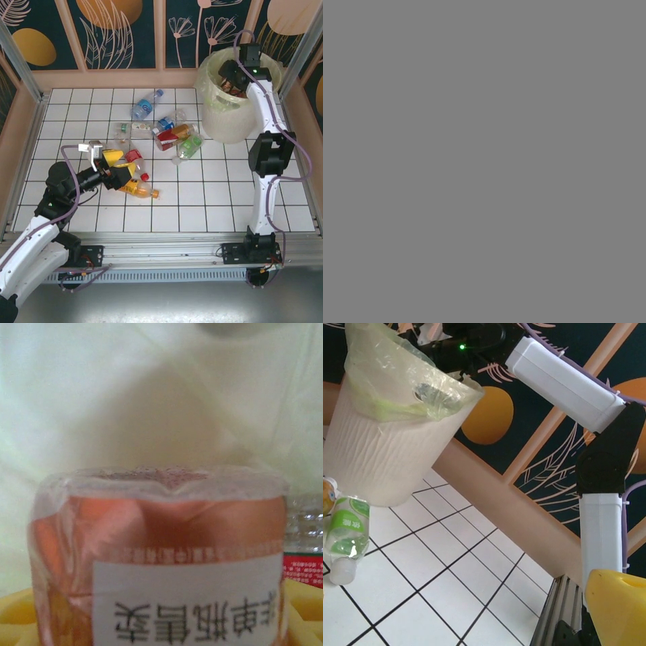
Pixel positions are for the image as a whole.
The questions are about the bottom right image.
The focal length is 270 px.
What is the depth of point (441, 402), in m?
0.42
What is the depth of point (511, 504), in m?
0.82
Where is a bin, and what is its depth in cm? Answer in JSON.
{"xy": [383, 456], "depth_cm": 47.1}
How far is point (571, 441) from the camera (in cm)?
72.1
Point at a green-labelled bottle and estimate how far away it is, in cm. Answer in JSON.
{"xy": [349, 530], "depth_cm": 39.5}
